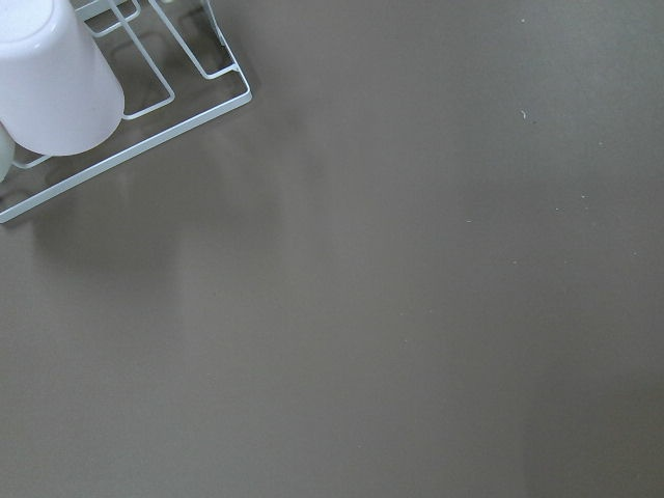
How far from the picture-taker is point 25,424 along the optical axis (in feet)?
1.194

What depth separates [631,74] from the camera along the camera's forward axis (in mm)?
419

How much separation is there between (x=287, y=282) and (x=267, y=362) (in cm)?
6.4

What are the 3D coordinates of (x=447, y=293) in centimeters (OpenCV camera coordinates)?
(9.3, 3.3, 38.8)

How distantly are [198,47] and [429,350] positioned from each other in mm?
315

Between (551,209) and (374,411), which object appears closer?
(374,411)

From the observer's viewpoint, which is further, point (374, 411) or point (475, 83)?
point (475, 83)

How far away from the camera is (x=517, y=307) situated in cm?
38.8

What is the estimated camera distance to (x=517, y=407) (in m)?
0.378

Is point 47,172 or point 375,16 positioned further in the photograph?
point 375,16

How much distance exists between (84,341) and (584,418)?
1.295 ft

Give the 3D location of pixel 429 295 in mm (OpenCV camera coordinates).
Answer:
(77, 35, 387)

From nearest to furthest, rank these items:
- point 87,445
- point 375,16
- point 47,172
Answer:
1. point 87,445
2. point 47,172
3. point 375,16

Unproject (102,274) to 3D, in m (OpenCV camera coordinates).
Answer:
(-0.182, 0.018, 0.381)

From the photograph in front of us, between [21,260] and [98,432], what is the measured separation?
147 mm

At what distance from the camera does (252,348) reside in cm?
37.7

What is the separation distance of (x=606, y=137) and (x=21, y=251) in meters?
0.490

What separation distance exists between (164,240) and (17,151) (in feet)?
0.460

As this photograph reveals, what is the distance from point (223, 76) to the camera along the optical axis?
0.404 m

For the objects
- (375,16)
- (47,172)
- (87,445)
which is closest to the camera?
(87,445)

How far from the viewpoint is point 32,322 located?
1.228 feet

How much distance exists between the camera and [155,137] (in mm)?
389

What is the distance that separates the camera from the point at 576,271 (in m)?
0.394
